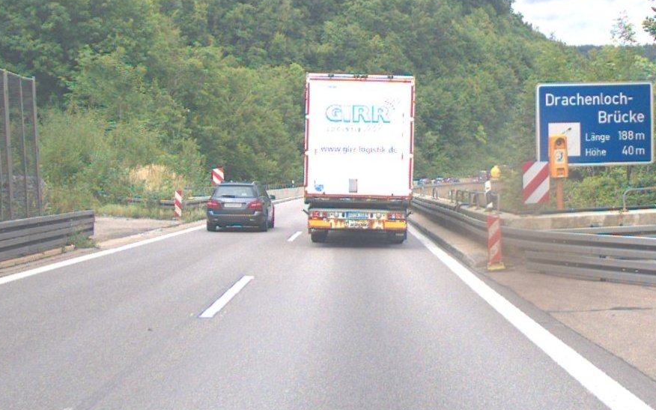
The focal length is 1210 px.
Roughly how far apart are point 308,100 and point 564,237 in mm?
9219

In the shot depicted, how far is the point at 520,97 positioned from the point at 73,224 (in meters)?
20.9

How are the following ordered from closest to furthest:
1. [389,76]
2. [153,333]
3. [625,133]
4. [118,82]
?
[153,333] → [389,76] → [625,133] → [118,82]

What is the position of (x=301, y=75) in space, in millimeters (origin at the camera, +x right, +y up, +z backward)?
(-596, 2816, -27554)

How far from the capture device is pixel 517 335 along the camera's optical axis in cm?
1229

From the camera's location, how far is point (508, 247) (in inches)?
912

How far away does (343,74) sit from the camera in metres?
27.5

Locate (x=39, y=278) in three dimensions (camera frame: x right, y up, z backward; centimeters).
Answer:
(-432, -104, -1839)

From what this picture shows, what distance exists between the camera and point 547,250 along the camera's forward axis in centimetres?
2036

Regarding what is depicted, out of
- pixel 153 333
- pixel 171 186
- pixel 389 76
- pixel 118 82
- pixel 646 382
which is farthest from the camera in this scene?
pixel 118 82

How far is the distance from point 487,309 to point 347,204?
1649cm

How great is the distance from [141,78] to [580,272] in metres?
59.5

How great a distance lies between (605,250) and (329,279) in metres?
4.39

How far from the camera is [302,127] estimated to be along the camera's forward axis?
1082 inches

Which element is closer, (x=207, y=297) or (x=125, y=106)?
(x=207, y=297)

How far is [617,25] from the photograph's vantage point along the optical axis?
40.8m

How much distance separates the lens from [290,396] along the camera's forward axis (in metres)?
8.65

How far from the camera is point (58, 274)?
19.2m

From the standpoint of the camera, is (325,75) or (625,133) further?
(625,133)

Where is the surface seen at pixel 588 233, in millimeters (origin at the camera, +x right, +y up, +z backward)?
(4186, -436, -19261)

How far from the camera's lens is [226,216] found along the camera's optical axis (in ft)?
117

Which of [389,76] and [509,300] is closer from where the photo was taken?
[509,300]

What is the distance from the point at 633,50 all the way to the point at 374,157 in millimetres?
16417
